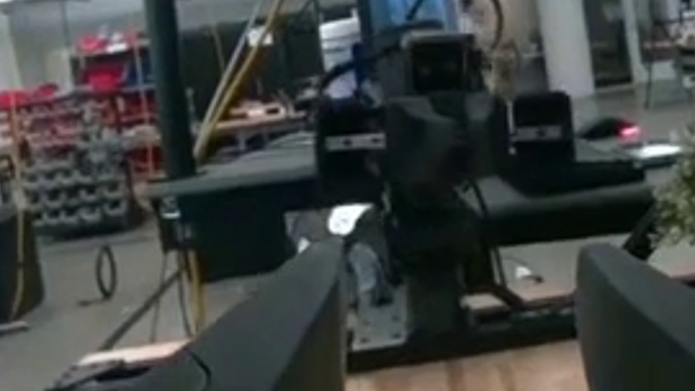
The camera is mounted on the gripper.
Question: What's the camera's distance to pixel (433, 255)? [centimeters] Say it as you would aloud.
Answer: Seventy-one centimetres

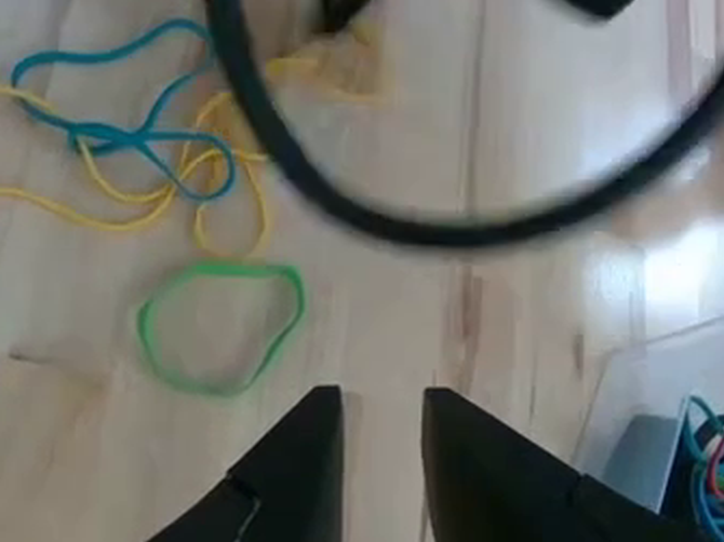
Question: What's the camera's distance to pixel (158, 461)? [centimeters] Say it as you would aloud.
Answer: Twenty-four centimetres

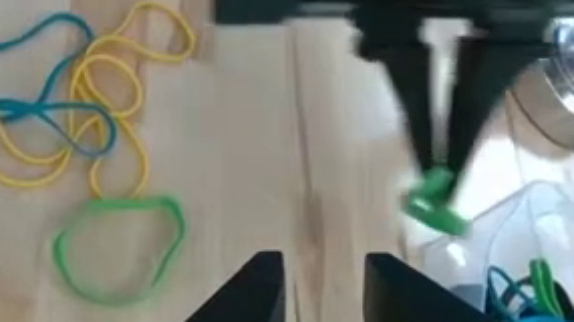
Question: What's the camera's distance to pixel (556, 79)? [centimeters] Say it as you would aloud.
Answer: Fifty-four centimetres

